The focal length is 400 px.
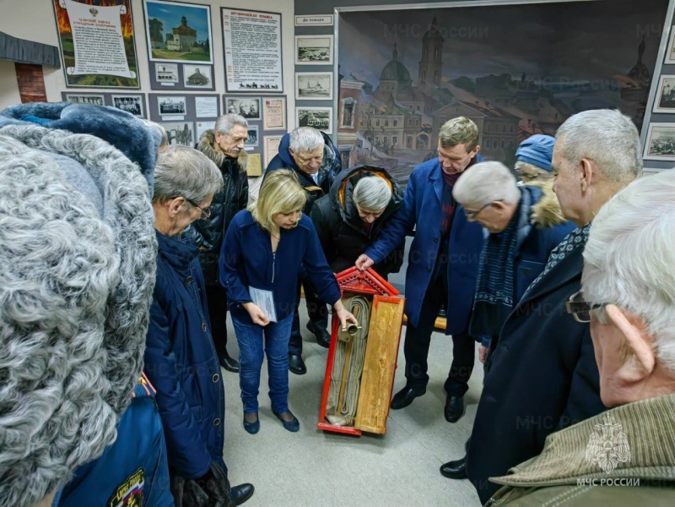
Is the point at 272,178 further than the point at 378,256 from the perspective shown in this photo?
No

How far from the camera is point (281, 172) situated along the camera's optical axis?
2.33 m

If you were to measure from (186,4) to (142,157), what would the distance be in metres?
3.77

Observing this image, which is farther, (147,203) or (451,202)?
(451,202)

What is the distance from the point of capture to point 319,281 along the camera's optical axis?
249 cm

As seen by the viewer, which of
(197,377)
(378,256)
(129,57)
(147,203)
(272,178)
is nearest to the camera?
(147,203)

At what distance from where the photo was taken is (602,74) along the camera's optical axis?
11.4ft

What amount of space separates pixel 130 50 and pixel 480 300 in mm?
3645

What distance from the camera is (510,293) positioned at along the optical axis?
6.56 feet

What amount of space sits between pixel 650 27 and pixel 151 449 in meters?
4.44

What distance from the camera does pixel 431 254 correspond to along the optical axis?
257cm

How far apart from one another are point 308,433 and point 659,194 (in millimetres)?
2545

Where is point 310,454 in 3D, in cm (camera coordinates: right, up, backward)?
(-17, -129, -259)

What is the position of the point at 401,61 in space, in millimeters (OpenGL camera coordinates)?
(640, 1929, -4043)

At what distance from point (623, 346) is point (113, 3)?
4308 millimetres

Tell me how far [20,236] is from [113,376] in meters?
0.26

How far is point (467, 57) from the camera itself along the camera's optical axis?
12.6 ft

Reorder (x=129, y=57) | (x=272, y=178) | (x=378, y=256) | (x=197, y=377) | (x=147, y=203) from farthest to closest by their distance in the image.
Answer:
1. (x=129, y=57)
2. (x=378, y=256)
3. (x=272, y=178)
4. (x=197, y=377)
5. (x=147, y=203)

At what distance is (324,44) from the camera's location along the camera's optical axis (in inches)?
166

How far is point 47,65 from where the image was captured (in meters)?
3.27

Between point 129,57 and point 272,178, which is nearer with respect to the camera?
point 272,178

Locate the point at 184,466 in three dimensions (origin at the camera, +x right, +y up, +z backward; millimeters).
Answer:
(-558, -773, -1466)

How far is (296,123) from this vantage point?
179 inches
